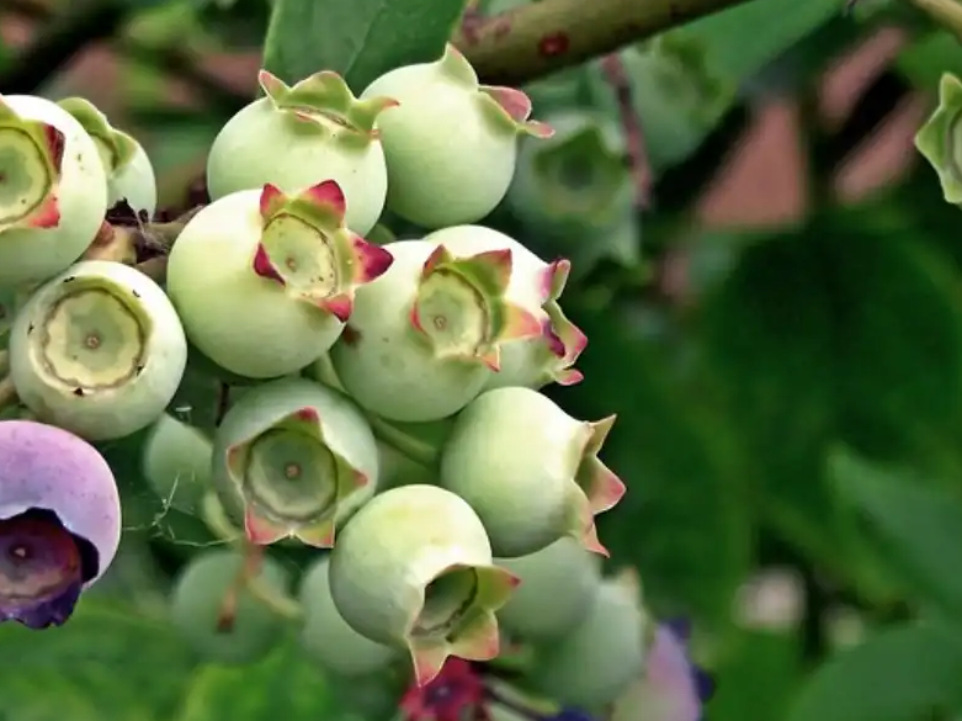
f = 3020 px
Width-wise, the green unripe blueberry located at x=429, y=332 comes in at 0.5 inches.
